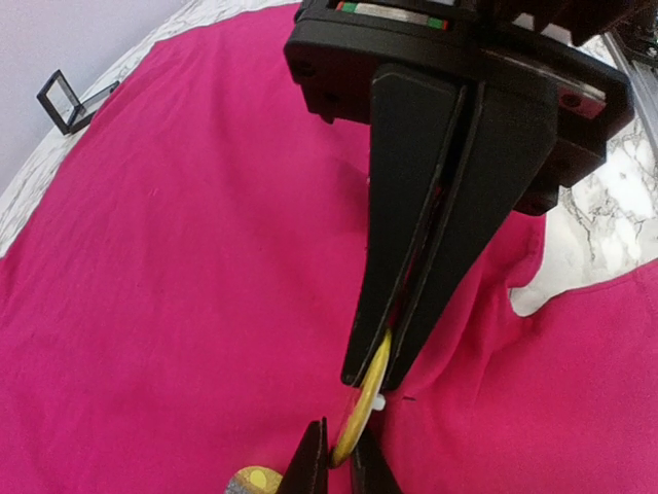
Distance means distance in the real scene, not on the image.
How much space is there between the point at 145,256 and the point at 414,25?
0.198 metres

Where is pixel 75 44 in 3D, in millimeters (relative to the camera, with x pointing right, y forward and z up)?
(-425, 384, 341)

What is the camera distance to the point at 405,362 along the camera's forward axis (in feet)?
0.271

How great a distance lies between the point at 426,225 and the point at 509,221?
0.343 feet

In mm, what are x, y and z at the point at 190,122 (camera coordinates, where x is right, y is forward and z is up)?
(-124, 265, 112)

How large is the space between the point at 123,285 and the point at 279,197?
4.51 inches

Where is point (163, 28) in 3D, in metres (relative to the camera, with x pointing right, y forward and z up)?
(-0.307, 0.479, 0.403)

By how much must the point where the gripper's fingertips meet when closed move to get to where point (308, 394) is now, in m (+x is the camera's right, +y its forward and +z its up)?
(-0.012, 0.047, -0.007)

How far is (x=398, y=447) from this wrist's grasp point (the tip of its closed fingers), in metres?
0.039

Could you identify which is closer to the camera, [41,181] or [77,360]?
[77,360]

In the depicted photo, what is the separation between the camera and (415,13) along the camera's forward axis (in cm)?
7.6

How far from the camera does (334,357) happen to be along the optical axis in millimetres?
146

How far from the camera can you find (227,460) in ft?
0.427

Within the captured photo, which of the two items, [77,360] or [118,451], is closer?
[118,451]

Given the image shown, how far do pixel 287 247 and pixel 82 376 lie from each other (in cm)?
15.1

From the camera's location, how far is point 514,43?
0.235 ft

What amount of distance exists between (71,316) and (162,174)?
0.408ft

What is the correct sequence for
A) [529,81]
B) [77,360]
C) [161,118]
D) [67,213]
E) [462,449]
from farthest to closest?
[161,118] > [67,213] > [77,360] > [462,449] > [529,81]

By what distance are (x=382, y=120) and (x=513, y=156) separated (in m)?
0.031

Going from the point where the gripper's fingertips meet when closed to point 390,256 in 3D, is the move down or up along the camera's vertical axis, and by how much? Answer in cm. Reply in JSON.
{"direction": "up", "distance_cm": 5.2}

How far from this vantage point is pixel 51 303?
0.198 meters

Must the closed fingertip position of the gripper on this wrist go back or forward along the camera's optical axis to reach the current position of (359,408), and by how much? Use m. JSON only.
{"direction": "back", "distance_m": 0.017}

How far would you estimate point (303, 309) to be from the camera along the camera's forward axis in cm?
16.1

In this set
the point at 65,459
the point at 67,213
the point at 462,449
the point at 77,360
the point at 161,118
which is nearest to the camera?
the point at 462,449

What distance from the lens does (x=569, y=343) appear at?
0.126m

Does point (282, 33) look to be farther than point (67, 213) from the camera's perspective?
Yes

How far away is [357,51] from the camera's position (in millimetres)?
74
